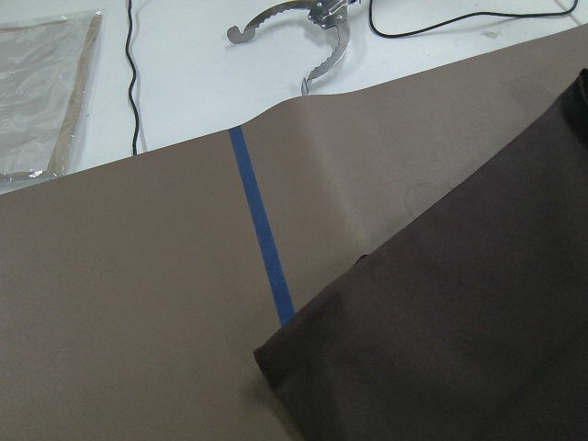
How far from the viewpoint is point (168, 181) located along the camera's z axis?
313mm

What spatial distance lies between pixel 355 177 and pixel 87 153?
32.8 cm

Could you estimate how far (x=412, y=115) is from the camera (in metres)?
0.318

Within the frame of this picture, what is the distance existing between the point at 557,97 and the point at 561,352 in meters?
0.187

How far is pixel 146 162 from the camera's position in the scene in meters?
0.324

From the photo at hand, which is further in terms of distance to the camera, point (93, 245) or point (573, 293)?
point (93, 245)

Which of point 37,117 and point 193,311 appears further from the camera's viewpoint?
point 37,117

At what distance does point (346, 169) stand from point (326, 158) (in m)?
0.017

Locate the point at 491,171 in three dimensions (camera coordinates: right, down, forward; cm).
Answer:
(13.1, -3.4, 28.4)

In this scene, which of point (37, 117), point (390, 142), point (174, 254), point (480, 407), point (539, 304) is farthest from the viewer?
point (37, 117)

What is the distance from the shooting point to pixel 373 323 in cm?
24.3

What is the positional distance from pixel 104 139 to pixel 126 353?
30.6 cm

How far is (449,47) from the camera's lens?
0.492m

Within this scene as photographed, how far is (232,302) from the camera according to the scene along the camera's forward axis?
0.866 feet

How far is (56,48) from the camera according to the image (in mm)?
558

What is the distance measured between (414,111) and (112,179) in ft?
0.760

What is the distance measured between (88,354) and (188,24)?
0.458 metres

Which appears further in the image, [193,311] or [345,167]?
[345,167]

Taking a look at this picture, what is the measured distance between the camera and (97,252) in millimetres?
292

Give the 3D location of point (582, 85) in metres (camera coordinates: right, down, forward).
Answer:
(0.205, -0.098, 0.302)

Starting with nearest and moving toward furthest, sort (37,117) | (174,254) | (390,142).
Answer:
(174,254)
(390,142)
(37,117)

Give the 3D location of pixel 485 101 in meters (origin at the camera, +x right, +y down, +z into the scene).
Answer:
(0.142, -0.090, 0.317)

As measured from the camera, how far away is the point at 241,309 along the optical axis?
0.262 meters
